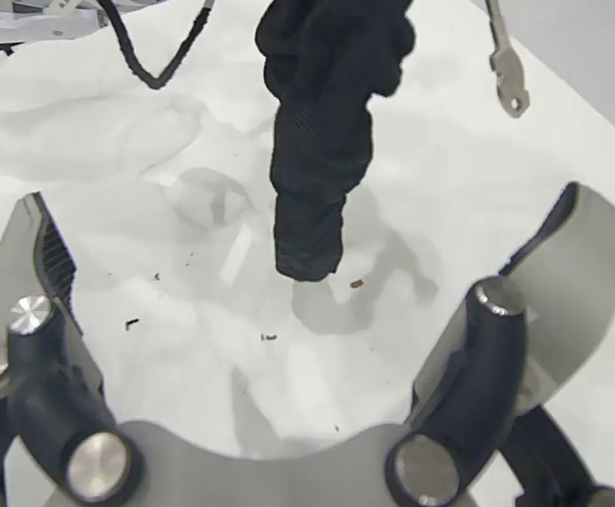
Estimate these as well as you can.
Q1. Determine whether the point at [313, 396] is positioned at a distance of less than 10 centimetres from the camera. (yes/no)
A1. No

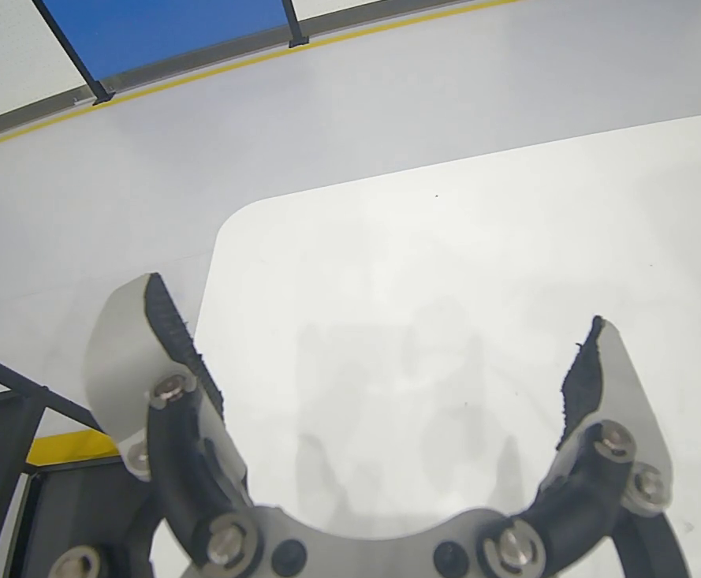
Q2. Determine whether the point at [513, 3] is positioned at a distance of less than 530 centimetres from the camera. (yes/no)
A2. Yes

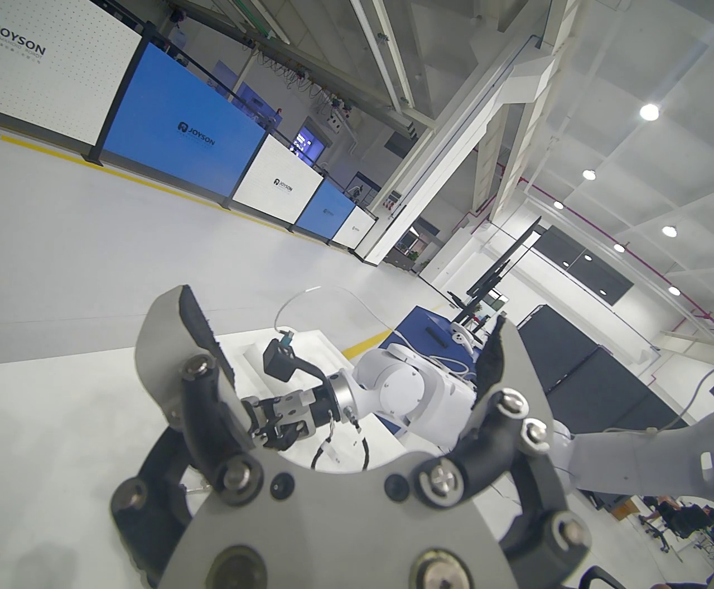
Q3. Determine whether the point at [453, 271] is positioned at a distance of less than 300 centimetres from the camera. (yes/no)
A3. No

